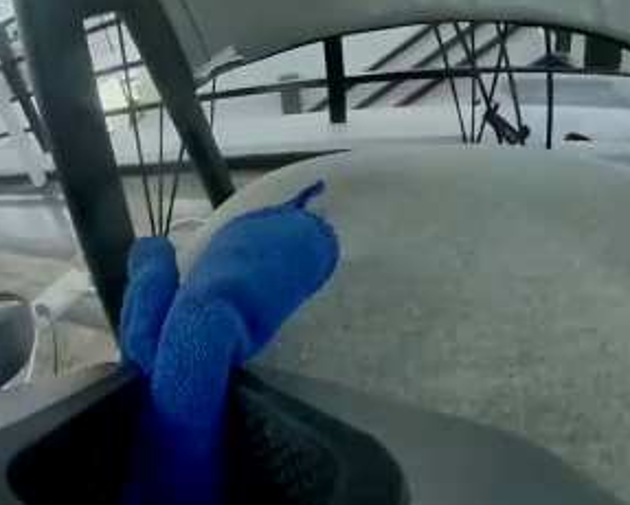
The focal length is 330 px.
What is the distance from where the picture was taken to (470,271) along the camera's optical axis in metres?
0.183

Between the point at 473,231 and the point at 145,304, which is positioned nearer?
the point at 145,304

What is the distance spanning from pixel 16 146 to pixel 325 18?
150.5 cm

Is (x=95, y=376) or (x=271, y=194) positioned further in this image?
(x=271, y=194)

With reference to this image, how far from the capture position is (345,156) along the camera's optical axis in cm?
29.8

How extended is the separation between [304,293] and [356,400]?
0.041 meters

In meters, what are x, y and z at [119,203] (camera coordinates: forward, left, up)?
(0.160, 0.106, 0.026)

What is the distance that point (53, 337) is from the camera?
60.2 centimetres

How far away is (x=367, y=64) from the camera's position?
7.348 ft

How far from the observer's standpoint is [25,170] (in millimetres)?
1101

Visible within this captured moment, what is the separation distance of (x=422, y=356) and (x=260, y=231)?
88 mm

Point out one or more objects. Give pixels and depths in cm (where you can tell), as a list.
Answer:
- seat [547,297]
- cloth [220,297]: 9.8 cm

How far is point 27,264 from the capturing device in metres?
0.798

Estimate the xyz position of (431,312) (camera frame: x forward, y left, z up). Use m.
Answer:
(0.164, -0.054, -0.028)

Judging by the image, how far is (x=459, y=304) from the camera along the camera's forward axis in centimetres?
16.7

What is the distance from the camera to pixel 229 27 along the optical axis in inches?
9.18

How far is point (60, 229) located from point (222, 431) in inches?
47.42

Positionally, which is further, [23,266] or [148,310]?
[23,266]
